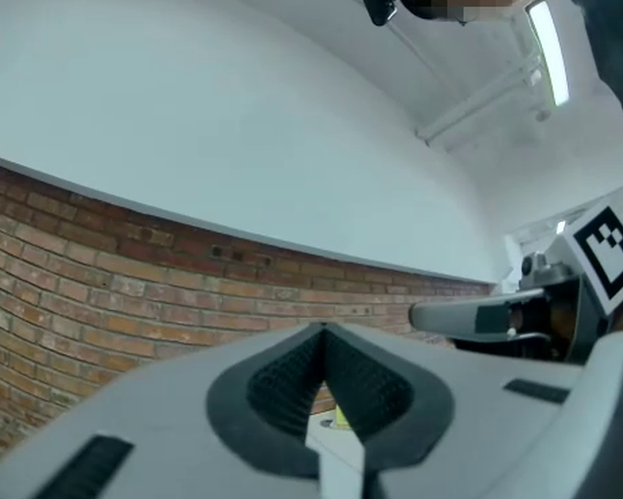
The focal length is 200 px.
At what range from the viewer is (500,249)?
2327 millimetres

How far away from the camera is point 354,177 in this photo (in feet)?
3.139

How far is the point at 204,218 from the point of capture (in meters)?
0.562

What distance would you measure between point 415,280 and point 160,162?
1.472 metres

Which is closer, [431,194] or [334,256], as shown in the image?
[334,256]

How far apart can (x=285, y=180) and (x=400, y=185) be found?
81.4 centimetres

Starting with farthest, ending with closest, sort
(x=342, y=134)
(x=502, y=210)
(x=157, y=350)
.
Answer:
1. (x=502, y=210)
2. (x=342, y=134)
3. (x=157, y=350)

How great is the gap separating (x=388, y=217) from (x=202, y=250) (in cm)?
88.8

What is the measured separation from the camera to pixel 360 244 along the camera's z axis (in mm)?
875

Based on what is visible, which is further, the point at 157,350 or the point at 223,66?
the point at 223,66

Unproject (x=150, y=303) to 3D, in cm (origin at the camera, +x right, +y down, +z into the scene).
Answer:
(-50.1, 18.0, 55.1)

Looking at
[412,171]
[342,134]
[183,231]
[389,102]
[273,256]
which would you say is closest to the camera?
[183,231]

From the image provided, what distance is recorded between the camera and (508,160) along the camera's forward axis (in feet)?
5.690

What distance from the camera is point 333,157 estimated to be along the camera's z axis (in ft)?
2.980

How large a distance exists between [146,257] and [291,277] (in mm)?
524

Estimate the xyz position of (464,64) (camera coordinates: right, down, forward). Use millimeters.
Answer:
(1397, -1664, 1117)

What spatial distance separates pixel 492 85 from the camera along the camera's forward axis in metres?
1.031

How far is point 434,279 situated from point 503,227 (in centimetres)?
210.0

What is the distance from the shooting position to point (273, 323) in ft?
2.465

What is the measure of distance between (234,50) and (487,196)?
3324 millimetres

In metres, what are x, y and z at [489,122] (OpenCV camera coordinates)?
(1.977, -1.357, 1.514)

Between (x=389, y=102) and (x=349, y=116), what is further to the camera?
(x=389, y=102)

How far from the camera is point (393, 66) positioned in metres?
1.310
